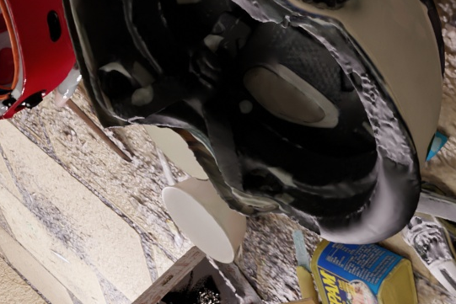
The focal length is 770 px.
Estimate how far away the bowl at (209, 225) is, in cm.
91.8
